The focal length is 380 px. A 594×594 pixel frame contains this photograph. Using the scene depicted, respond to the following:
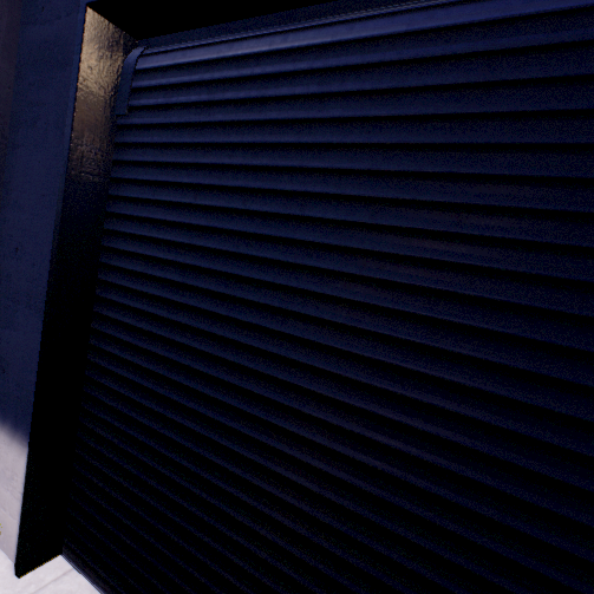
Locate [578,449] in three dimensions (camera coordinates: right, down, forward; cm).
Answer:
(113, 61, 154)

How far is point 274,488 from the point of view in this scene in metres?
2.25

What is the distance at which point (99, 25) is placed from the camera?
8.85 ft

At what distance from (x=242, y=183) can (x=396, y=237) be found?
1.04m

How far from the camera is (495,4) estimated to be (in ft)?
5.53

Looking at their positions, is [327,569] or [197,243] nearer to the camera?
[327,569]

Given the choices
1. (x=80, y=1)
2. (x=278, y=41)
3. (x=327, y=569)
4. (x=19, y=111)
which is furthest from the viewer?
(x=19, y=111)

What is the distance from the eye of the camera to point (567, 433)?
1555mm

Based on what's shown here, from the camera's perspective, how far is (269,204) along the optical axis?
2257 millimetres

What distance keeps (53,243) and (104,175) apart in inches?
25.8

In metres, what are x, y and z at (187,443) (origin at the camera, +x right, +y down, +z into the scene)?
(-0.75, 1.00, 2.59)

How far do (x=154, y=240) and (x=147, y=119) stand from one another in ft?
2.97

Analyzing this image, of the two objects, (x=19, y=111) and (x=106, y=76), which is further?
(x=19, y=111)

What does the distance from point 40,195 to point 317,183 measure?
7.58 feet

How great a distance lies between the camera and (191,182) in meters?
2.57

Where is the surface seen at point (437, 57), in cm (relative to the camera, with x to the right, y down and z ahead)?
(67, -114, 179)

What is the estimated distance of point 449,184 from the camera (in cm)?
177

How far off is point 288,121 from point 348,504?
2.16 metres

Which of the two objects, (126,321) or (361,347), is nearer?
(361,347)

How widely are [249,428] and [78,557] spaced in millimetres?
2256

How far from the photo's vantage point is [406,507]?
73.7 inches

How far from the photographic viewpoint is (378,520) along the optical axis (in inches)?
76.5

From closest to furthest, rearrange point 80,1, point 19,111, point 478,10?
point 478,10 → point 80,1 → point 19,111
